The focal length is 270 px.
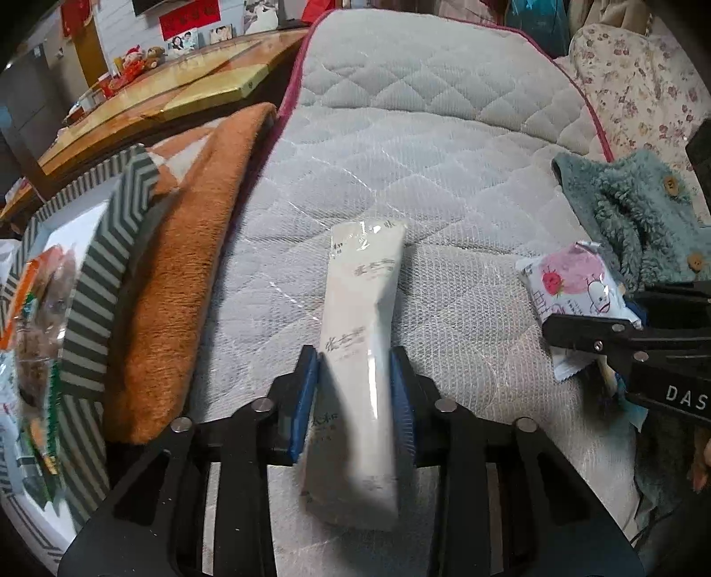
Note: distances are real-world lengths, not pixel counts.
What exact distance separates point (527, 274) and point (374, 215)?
117 millimetres

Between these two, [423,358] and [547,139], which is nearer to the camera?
[423,358]

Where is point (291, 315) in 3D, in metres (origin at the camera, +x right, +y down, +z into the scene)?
(-0.036, 0.014, 0.158)

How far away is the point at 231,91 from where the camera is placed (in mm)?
318

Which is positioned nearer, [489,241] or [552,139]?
[489,241]

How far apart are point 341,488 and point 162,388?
4.06 inches

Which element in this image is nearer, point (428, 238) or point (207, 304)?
point (207, 304)

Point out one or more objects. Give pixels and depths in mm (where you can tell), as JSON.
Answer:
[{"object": "grey quilted mattress", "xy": [421, 147], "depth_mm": 250}, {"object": "wooden table", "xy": [169, 102], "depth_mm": 333}, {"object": "teal fleece garment", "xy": [635, 213]}, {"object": "floral cover", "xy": [640, 80]}, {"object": "pouch", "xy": [573, 283], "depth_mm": 125}, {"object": "long white snack packet", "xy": [361, 337], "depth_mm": 123}]

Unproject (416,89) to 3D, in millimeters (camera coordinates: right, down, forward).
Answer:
(87, -274, 290)

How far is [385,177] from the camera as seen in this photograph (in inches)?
8.62

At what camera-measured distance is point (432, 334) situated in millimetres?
148

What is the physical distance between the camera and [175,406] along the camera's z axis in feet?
0.37

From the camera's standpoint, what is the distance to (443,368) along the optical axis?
0.14 m

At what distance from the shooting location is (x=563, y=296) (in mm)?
129

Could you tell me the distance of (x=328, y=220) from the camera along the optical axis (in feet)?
0.63

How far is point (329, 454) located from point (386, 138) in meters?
0.28

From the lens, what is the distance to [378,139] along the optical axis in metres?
0.25

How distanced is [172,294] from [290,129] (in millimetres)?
225
